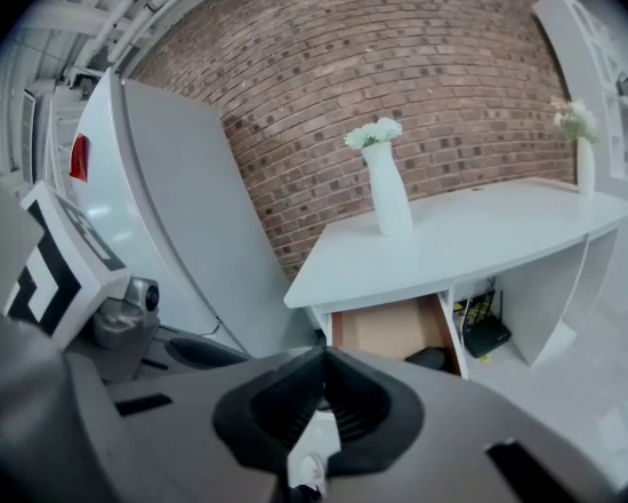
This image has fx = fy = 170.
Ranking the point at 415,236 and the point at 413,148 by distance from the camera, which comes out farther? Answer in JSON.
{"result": "point at 413,148"}
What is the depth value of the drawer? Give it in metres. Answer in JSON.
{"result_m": 0.439}
